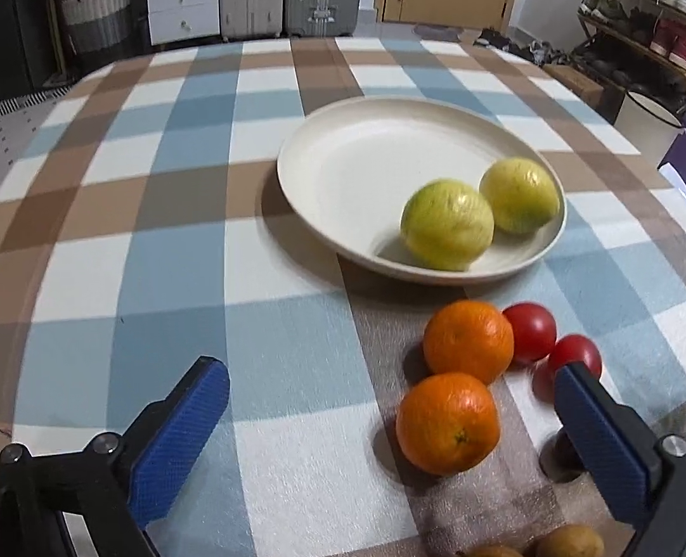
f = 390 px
Depth reading at the point at (408, 293)?
About 210 mm from the camera.
does the point at (517, 470) sit further than 300 mm away from the lens
no
What's the depth to the point at (322, 346)?
Around 188 mm.
What distance is the point at (517, 13) from the camera at?
That's 1944 mm.
